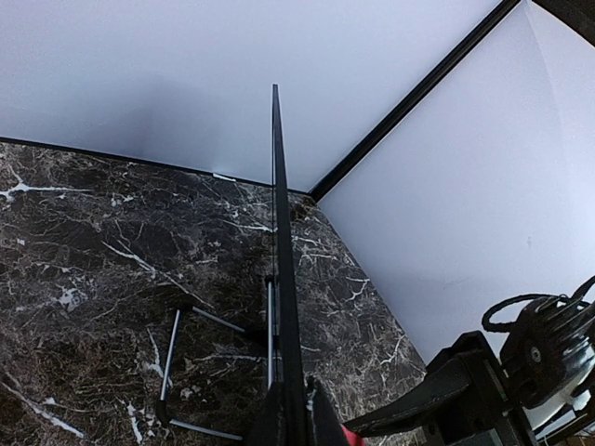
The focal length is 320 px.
In this photo, of the spot at pixel [268, 27] and the spot at pixel [138, 337], the one closer to the camera is the spot at pixel [138, 337].
